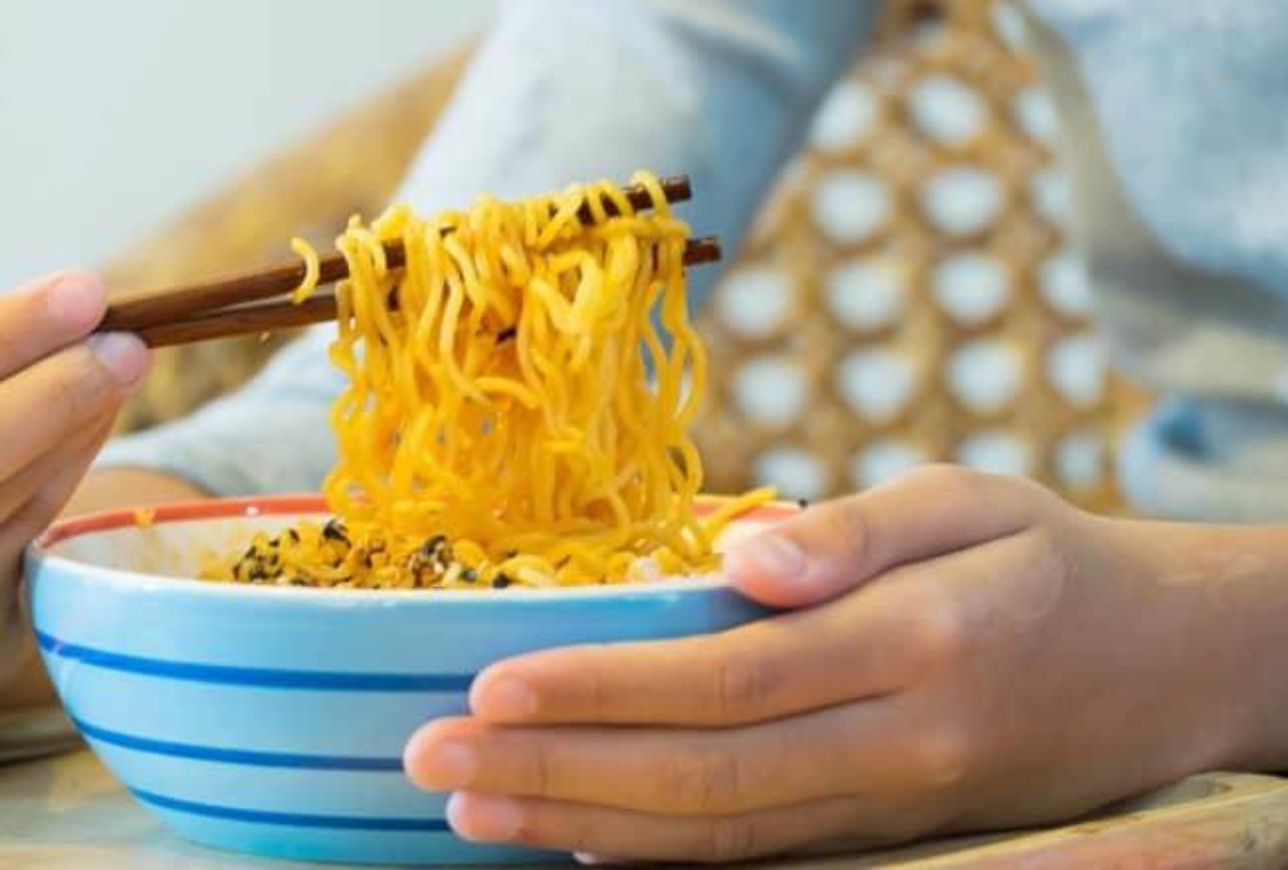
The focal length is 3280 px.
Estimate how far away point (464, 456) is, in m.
0.725
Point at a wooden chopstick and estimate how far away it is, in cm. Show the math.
Location: (288, 276)
Opposite edges: (98, 329), (686, 187)
Span in the image = sqrt((686 - 98)^2 + (329 - 187)^2) = 605 px
True span: about 12.6 cm
Distance from the camera = focal length * true span / span in the image = 3280 * 12.6 / 605 = 68.3 cm
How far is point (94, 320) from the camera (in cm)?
67.6
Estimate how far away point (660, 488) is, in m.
0.733
